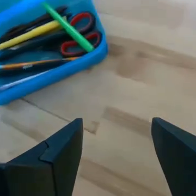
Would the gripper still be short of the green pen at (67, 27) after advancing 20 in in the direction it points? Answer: no
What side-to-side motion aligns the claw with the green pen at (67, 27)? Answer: 6.5 cm to the left or so.
